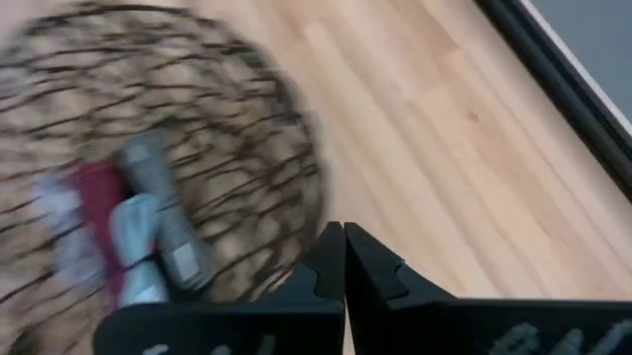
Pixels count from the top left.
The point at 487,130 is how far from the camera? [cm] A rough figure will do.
Looks like 30 centimetres.
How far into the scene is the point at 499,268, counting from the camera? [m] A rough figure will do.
It's 0.28 metres away.
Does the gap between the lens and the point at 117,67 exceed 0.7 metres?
no
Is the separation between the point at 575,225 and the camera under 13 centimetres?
no
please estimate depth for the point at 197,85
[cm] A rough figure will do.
Around 34 centimetres.
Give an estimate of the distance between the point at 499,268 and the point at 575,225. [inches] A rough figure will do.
Just about 3 inches.
